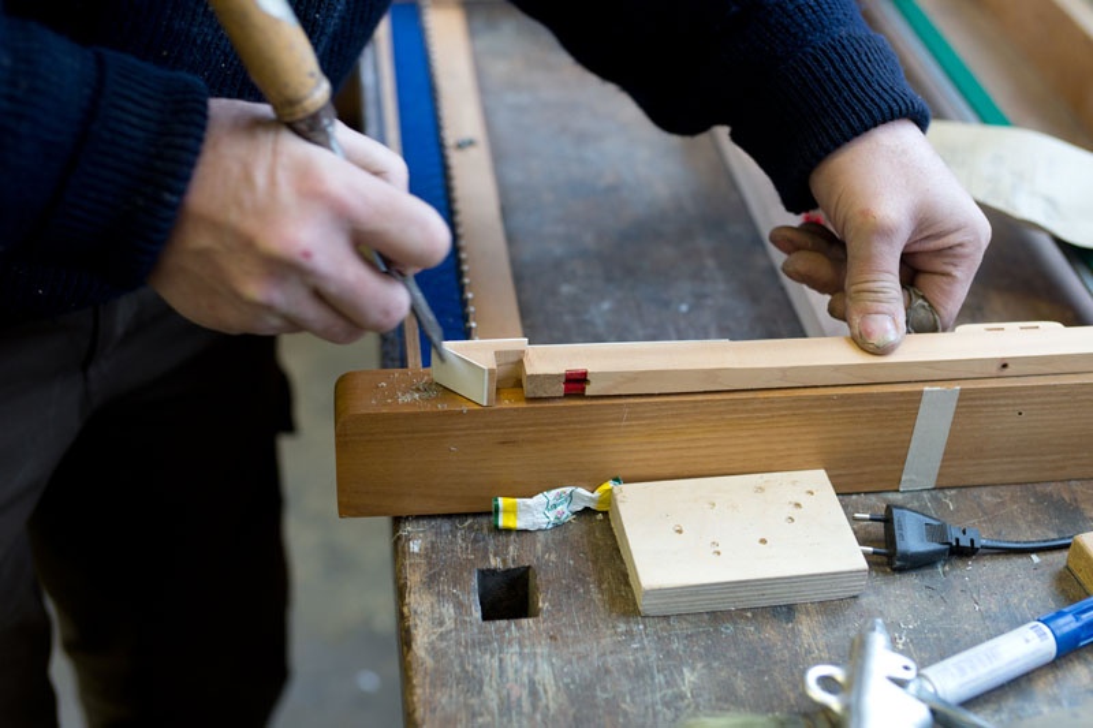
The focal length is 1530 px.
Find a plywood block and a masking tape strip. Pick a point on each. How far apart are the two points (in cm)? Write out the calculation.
Plywood block: pixel (737, 541), depth ≈ 65.9 cm
Masking tape strip: pixel (929, 437), depth ≈ 70.6 cm
Gap in the image plane ≈ 10.4 cm
Depth gap = 70.6 − 65.9 = 4.7 cm
Straight-line distance = √(gap in the image plane² + depth gap²) = √(10.4² + 4.7²) = 11.4 cm
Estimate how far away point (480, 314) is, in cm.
79.0
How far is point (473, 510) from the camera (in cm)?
69.3
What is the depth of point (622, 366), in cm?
66.7
